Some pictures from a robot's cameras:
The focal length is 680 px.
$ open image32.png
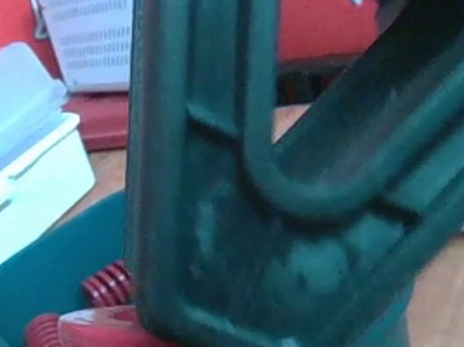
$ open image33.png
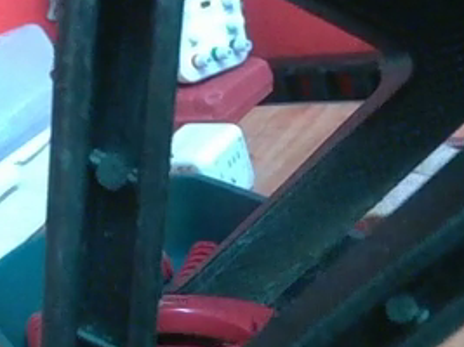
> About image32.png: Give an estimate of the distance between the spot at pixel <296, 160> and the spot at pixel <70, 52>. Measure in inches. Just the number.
27.8
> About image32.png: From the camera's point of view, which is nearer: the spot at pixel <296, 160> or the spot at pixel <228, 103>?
spot at pixel <228, 103>
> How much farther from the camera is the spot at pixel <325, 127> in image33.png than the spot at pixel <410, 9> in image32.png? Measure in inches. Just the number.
19.6
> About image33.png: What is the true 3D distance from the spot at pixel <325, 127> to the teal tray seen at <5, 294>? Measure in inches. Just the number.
12.7
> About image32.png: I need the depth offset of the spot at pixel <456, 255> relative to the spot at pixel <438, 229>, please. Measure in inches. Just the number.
13.5
